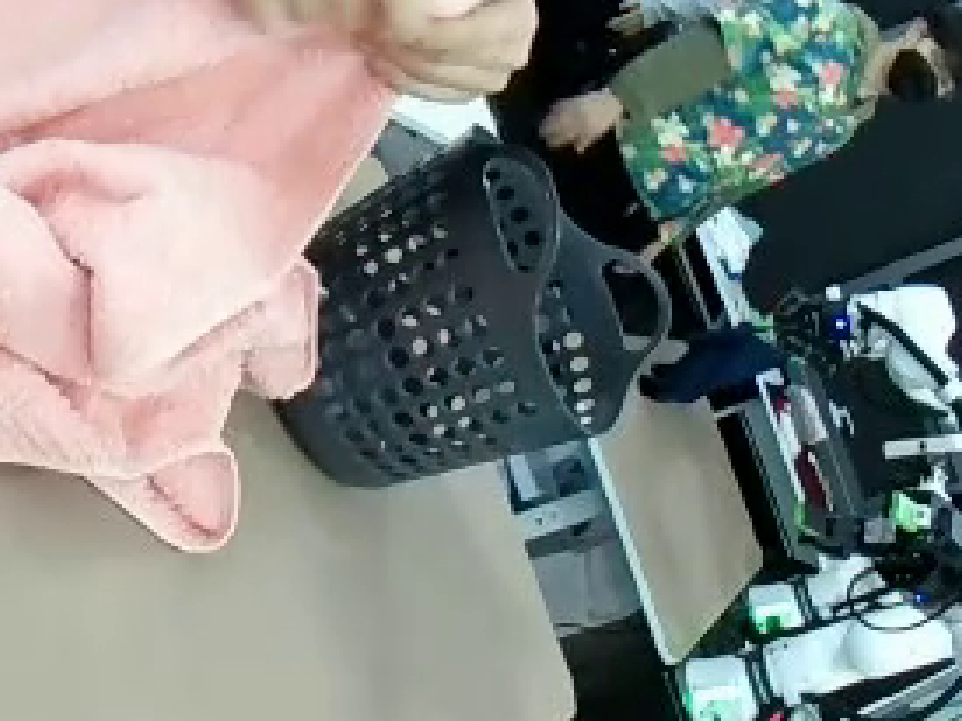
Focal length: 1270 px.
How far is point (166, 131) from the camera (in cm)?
65.0
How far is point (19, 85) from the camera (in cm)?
60.0
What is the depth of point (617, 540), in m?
2.090
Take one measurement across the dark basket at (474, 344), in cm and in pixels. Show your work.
Real size ≈ 24.5 cm
Edge pixels: (330, 472), (565, 222)
Size in pixels = √((565 − 330)² + (472 − 222)²) = 343 px
